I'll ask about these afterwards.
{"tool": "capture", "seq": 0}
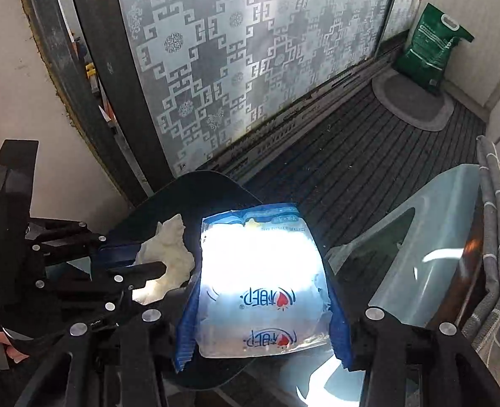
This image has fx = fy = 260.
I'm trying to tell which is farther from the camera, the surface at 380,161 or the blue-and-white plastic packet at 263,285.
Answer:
The surface at 380,161.
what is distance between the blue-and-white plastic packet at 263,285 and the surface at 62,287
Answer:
0.140 metres.
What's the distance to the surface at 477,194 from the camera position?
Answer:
0.154 metres.
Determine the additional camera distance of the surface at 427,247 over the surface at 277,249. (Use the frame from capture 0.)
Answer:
0.044 metres.
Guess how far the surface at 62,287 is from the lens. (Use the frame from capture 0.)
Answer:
0.133 metres.
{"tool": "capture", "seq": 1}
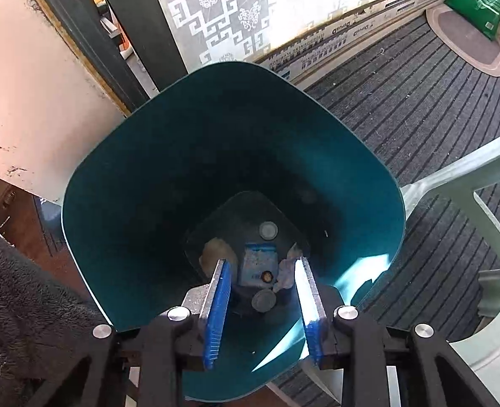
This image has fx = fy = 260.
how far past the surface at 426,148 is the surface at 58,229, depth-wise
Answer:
0.096 metres.
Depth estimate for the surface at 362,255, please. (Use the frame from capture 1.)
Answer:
0.205 metres.
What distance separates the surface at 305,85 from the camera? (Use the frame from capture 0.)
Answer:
0.615 metres.
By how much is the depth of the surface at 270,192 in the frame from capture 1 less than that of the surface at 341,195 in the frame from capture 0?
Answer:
0.235 metres.
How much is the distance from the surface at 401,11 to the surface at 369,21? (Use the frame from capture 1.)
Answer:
0.207 metres.
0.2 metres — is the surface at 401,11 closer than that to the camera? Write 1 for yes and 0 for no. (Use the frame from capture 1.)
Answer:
0
